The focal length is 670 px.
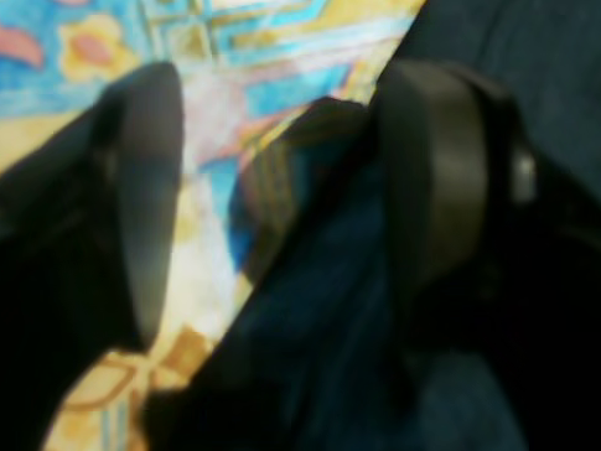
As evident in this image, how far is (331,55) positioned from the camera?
125 millimetres

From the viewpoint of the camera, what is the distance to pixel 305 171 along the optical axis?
0.122 m

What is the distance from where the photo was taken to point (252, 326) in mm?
112

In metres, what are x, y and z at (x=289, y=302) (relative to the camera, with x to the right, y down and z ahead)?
(-0.002, 0.012, 0.113)

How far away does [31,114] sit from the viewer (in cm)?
10.5

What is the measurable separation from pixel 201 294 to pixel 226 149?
25 millimetres

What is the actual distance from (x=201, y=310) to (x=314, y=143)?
0.036m

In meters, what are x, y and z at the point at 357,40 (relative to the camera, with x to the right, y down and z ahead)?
(0.011, -0.036, 0.127)

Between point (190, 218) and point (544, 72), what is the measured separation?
7.8cm

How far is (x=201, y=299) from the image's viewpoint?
0.372ft

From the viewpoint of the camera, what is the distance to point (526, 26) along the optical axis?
5.28 inches

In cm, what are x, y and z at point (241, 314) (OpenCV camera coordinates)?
(-1.0, 1.4, 11.3)

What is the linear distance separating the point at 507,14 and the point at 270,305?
0.076 metres

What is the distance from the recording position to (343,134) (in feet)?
0.410

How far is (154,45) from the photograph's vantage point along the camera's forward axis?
0.113 metres

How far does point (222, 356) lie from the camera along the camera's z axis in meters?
0.111

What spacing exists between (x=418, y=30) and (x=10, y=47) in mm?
76
